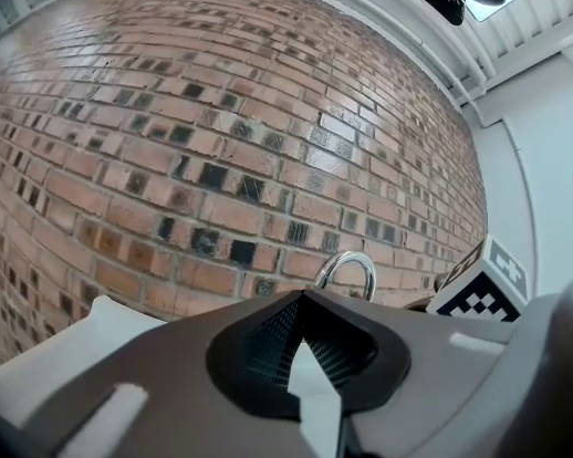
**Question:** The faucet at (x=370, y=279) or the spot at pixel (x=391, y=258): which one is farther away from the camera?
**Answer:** The spot at pixel (x=391, y=258).

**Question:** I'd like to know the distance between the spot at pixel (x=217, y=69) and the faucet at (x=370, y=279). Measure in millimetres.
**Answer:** 613 millimetres.

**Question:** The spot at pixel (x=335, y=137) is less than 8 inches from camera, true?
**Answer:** No.

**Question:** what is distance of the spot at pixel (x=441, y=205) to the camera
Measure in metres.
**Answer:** 0.530 metres.

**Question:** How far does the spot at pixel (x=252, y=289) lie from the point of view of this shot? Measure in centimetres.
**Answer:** 31.5 centimetres.

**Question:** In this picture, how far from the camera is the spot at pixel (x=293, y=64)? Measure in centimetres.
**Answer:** 36.4 centimetres.

